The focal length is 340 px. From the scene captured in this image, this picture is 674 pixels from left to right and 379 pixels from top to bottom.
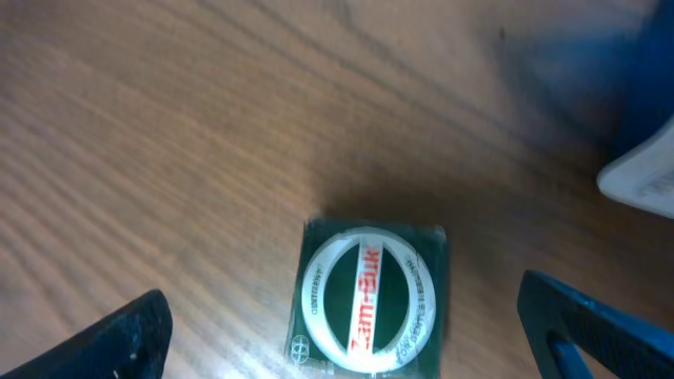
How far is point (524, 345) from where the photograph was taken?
0.495 ft

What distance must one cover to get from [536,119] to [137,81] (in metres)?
0.228

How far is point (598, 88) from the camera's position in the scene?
0.167m

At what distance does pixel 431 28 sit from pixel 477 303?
0.476ft

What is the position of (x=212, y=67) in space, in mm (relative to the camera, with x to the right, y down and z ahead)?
(-73, -72, 203)

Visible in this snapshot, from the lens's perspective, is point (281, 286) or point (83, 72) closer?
point (281, 286)

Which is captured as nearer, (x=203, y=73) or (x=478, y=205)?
(x=478, y=205)

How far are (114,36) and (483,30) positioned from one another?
0.744 ft

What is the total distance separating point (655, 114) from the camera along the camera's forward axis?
161 mm

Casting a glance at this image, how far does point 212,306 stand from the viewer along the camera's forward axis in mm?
174

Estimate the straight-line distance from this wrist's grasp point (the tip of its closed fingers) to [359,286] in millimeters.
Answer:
48

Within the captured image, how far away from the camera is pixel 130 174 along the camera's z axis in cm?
19.7

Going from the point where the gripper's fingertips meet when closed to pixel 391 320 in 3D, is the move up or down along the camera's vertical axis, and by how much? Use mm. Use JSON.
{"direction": "down", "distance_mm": 18}

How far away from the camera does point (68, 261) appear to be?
7.54 inches

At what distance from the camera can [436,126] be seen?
0.579 feet

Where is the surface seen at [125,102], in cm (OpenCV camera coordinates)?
(-12.7, -5.2, 20.8)

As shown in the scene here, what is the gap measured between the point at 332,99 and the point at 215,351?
0.472ft

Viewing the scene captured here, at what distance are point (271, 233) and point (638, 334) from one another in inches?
5.74

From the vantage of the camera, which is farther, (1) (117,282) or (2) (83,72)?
(2) (83,72)

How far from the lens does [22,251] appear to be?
0.197 meters

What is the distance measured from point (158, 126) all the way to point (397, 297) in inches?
6.48

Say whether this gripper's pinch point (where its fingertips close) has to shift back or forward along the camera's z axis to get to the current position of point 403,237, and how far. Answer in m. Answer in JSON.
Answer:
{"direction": "forward", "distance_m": 0.051}

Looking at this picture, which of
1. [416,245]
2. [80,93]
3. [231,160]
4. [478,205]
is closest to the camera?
[416,245]

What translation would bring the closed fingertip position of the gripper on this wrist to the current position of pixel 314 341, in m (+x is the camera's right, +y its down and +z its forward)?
(-0.008, 0.029, 0.046)

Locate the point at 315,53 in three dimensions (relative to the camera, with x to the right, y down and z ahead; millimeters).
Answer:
(-11, -77, 195)

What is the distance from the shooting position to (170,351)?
173 mm

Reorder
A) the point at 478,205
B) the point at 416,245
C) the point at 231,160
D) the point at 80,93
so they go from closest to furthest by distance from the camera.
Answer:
the point at 416,245 → the point at 478,205 → the point at 231,160 → the point at 80,93
